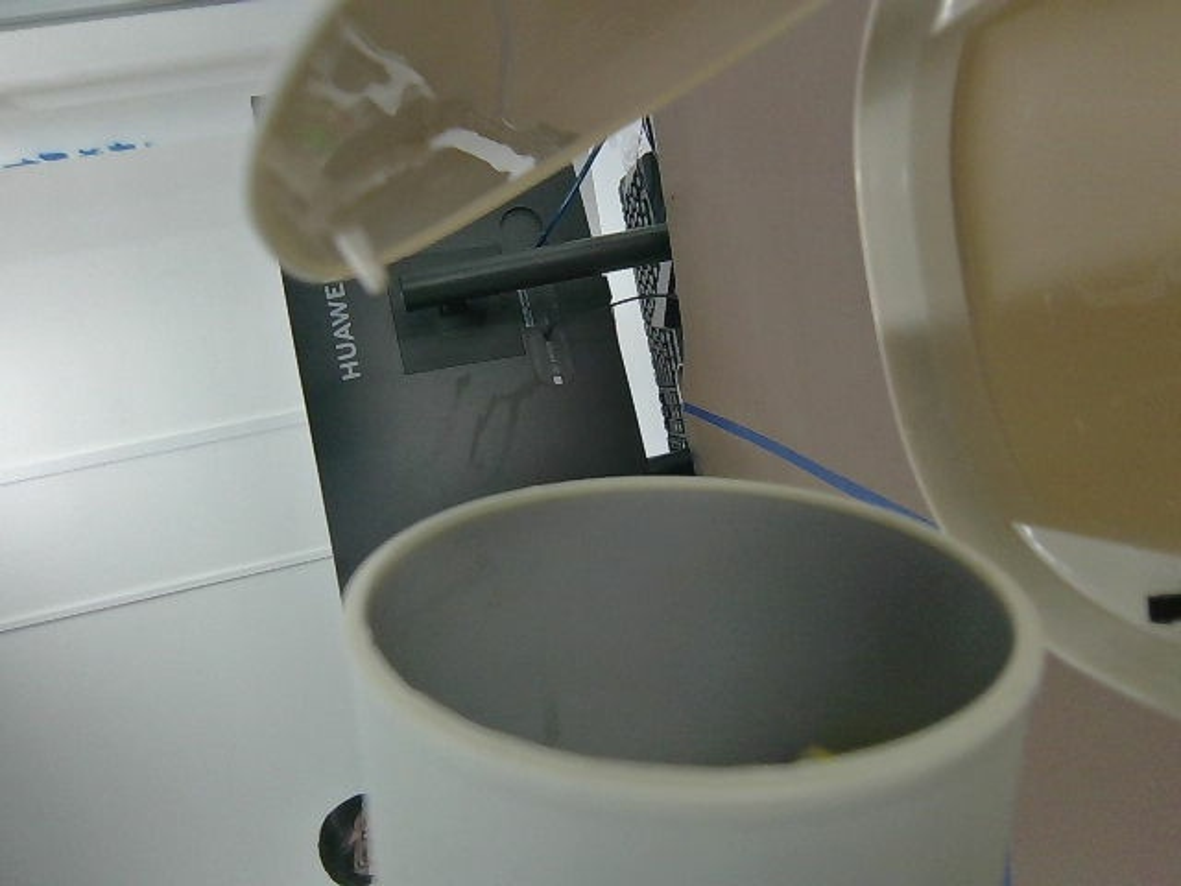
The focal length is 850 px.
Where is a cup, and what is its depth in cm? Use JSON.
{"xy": [637, 682], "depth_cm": 14.6}
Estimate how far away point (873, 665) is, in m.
0.14
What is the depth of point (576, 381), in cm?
86.4
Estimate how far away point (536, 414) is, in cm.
84.9
